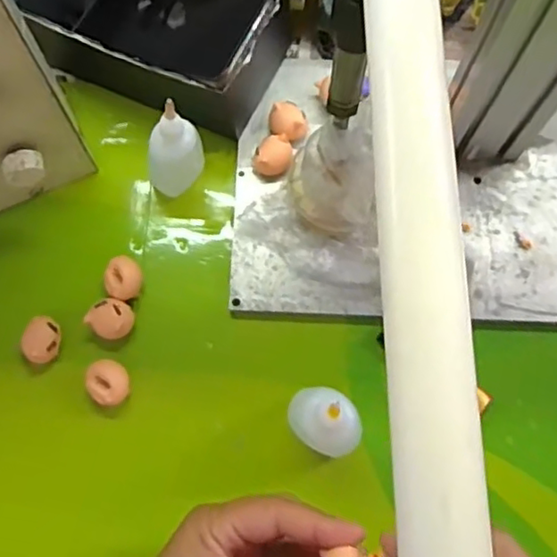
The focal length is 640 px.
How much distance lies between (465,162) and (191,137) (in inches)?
8.02

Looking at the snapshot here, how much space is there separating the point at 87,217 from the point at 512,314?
30.6cm

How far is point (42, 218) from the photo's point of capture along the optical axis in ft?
1.518

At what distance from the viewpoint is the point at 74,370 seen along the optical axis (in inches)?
17.18

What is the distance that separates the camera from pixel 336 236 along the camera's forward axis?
44.5 cm

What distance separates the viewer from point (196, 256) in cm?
45.7

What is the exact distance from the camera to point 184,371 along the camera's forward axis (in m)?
0.438

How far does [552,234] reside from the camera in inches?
18.07

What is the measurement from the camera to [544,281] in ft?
1.473

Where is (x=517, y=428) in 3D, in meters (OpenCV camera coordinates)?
(0.153, 0.093, 0.433)

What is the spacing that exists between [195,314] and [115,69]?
219 mm

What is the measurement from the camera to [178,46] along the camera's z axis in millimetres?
593

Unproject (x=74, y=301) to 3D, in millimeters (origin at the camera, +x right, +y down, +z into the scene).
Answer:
(-145, 14, 450)

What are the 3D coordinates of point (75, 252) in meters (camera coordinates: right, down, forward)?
(-0.148, -0.021, 0.458)

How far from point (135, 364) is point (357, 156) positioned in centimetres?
21.0

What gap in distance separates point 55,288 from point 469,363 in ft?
1.185

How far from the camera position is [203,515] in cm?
35.1
